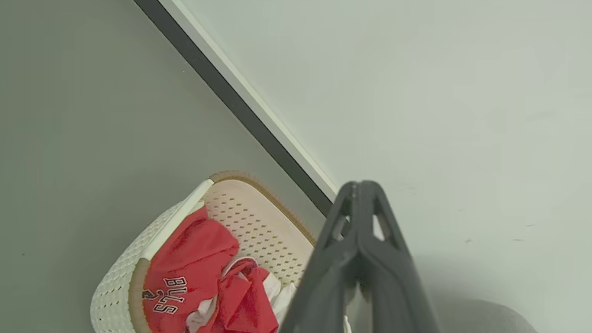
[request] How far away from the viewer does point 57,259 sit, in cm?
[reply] It's 45.2 centimetres away.
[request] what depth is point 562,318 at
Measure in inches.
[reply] Roughly 30.3 inches from the viewpoint.
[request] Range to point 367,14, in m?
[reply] About 0.537 metres.
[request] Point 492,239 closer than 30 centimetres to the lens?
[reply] no
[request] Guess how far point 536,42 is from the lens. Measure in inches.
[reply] Its depth is about 18.8 inches.
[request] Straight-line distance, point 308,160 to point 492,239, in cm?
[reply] Somewhere around 40.6 centimetres.
